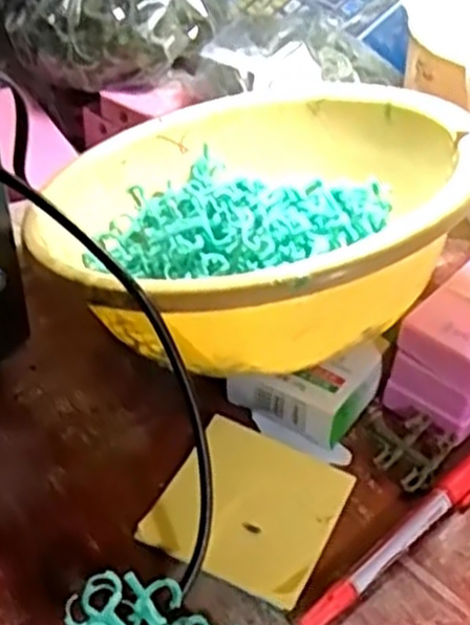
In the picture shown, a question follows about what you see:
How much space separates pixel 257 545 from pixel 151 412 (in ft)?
0.306

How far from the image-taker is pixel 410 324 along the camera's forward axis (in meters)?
0.383

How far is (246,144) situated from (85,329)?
0.150 m

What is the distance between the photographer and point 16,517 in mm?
361

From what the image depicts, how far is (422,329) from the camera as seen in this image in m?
0.379

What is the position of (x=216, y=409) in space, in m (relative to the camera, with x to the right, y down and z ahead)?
(-0.009, 0.048, 0.402)

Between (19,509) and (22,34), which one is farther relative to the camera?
(22,34)

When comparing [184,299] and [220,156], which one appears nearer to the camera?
[184,299]

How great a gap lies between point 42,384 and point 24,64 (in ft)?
0.861

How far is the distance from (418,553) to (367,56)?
343 mm

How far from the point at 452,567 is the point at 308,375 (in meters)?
0.107

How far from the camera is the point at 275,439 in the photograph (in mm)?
394

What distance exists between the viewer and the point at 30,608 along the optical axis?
326 mm

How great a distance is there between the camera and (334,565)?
0.345 meters

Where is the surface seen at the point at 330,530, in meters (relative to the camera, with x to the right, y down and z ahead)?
(0.042, 0.096, 0.358)

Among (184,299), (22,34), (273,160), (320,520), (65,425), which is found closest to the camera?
(184,299)

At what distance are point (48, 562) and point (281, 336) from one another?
0.453 ft

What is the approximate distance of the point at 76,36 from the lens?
53.3cm

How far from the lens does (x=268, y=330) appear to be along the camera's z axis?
34.7cm

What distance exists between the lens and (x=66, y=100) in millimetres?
590

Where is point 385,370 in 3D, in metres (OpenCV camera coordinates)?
(0.076, 0.030, 0.410)

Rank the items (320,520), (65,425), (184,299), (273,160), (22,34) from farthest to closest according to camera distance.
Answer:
(22,34), (273,160), (65,425), (320,520), (184,299)

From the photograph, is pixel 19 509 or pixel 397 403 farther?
pixel 397 403
